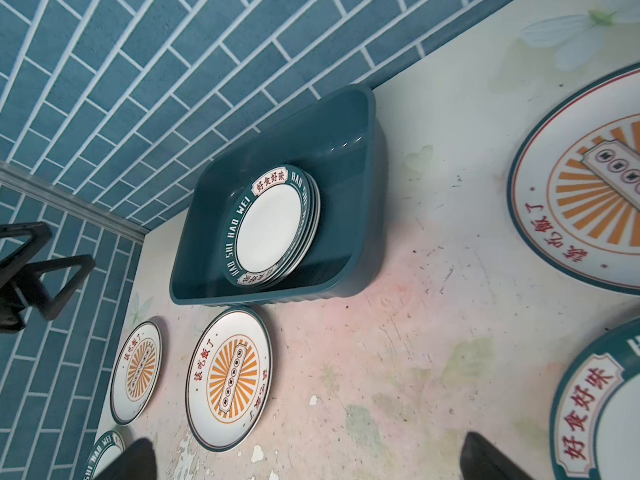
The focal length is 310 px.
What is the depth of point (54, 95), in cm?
51.5
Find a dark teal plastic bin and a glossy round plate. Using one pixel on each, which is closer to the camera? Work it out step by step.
Dark teal plastic bin: pixel (330, 139), depth: about 44.3 cm
Glossy round plate: pixel (621, 195), depth: about 24.0 cm
Compare the depths: 24.0 < 44.3
Closer to the camera: glossy round plate
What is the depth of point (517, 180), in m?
0.279
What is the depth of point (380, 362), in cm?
31.9
